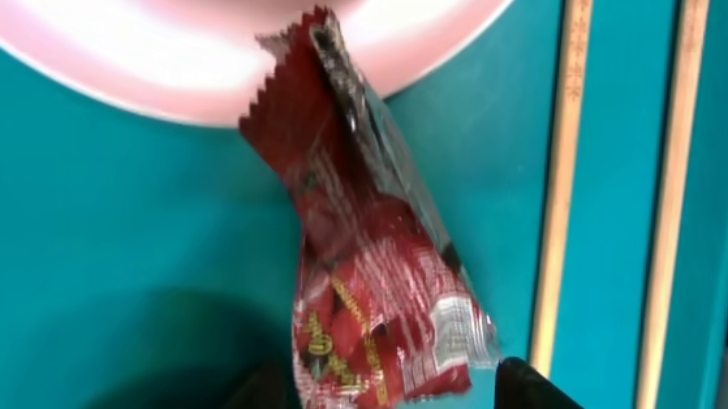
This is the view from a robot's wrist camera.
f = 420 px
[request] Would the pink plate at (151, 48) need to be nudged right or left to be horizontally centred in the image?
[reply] right
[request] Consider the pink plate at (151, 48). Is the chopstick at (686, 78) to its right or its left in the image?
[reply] right
